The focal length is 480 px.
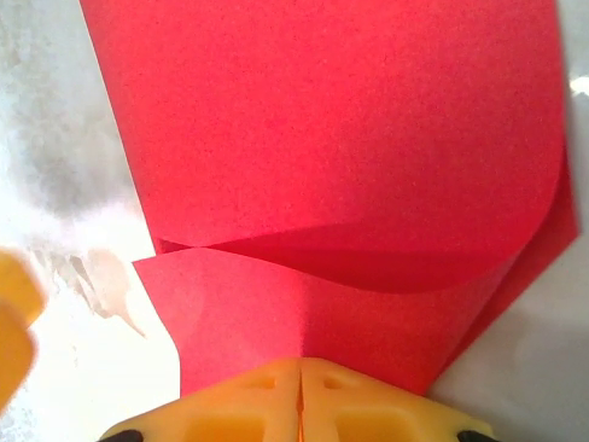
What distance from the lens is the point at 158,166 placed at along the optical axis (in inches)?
4.30

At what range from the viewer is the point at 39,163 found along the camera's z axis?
158 mm

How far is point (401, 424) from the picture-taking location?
7.1cm

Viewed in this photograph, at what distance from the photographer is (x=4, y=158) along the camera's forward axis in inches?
7.07

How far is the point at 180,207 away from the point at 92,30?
0.159 feet

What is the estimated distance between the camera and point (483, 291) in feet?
0.211

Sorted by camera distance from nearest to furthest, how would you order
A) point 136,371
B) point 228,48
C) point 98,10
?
point 228,48 → point 98,10 → point 136,371

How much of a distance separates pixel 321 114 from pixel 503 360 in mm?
44

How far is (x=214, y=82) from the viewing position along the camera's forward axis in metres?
0.088

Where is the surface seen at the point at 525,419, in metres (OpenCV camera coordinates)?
(0.032, 0.027, 0.066)

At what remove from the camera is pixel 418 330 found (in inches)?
2.87

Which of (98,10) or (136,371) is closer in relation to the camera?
(98,10)

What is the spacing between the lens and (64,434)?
229mm

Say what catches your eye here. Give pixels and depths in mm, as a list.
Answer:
- red paper (313, 87): 74 mm

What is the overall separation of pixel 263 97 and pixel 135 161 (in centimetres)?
4.8

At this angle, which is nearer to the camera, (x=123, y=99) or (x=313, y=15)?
(x=313, y=15)

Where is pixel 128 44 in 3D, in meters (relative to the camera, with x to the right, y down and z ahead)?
(-0.037, -0.039, 0.103)
